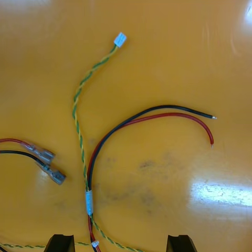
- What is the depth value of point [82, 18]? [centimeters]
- The camera is 10.2 cm from point [82, 18].
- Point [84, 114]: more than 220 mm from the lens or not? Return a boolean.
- False
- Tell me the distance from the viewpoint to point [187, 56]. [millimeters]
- 108 mm.
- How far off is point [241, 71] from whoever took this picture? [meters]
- Point [241, 71] sits about 0.110 m away.
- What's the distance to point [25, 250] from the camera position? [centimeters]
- It's 17.3 cm away.
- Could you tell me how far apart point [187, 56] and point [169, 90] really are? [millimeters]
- I get 19 mm.
